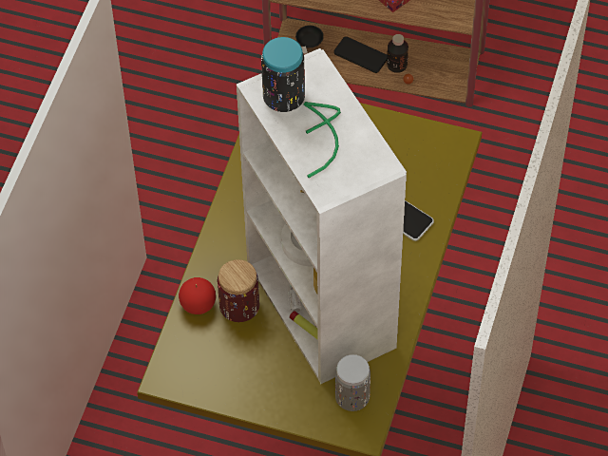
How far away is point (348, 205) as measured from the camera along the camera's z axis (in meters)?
3.691

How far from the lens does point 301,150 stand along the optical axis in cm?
373.9

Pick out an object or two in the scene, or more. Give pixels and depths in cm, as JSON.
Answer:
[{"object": "jar", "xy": [238, 291], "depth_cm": 417.2}]

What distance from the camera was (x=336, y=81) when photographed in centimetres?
382.3

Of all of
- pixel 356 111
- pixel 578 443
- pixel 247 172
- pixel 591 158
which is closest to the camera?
pixel 356 111

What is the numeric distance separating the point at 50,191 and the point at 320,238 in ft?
3.087

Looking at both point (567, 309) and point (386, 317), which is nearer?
point (386, 317)

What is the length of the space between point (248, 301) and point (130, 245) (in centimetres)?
110.7

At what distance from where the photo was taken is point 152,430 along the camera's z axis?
5182 millimetres

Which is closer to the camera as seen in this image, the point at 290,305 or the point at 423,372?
the point at 290,305

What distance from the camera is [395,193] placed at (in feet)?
12.275

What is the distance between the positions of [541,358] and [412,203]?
1.008 meters

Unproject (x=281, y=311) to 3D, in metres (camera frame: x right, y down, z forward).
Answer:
(-0.046, 0.172, 4.276)

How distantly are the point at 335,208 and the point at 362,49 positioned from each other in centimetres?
218.6

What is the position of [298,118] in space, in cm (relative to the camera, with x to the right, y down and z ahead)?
(-1.0, -20.1, 377.8)

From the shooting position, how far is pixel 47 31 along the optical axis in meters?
5.874

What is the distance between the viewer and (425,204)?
14.528 feet

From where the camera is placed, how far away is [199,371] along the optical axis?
4.212 metres
